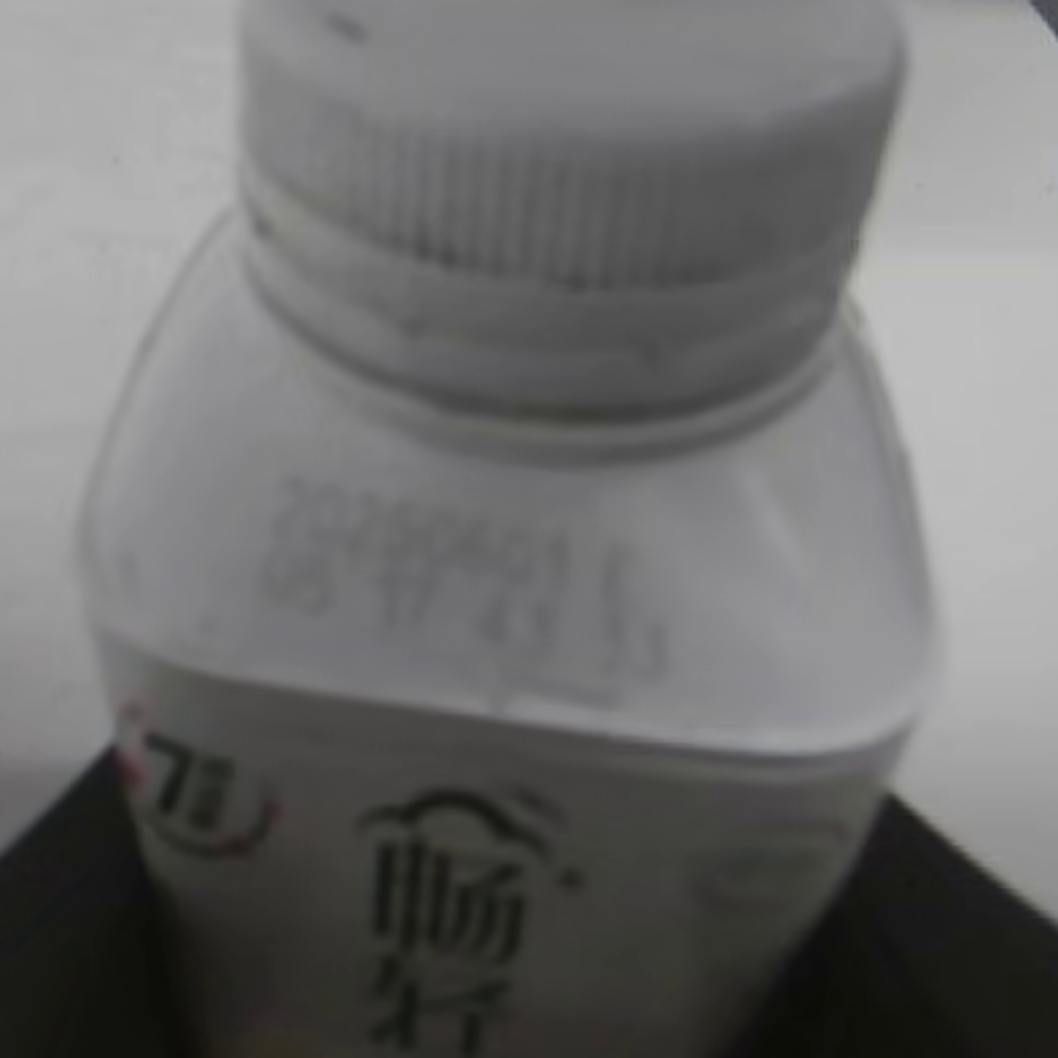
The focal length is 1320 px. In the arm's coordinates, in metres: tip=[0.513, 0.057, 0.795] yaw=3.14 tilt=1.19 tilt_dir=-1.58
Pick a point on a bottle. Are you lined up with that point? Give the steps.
Bottle: pixel (426, 827)
Going straight down, the gripper lands at: (457, 964)
Gap right in the image ≈ -0.003 m
Gap up in the image ≈ -0.026 m, ignoring height (the point only appears above the landing spot because of the viewpoint)
Image right, in the arm's axes = (cos(yaw), sin(yaw)) = (cos(3.14), sin(3.14)) = (-1.000, 0.002)
Image up, in the arm's axes = (-sin(yaw), cos(yaw)) = (-0.002, -1.000)
Move = gap right × image right + gap up × image up = -0.003 × (-1.000, 0.002) + (-0.026) × (-0.002, -1.000) = (0.003, 0.026) m
Goal = tip + move = (0.513, 0.057) + (0.003, 0.026) = (0.516, 0.083) m
Distance to move = √(0.003² + 0.026²) = 0.026 m
Lined up (within 0.02 m)? 0.026 ≥ 0.02, so no
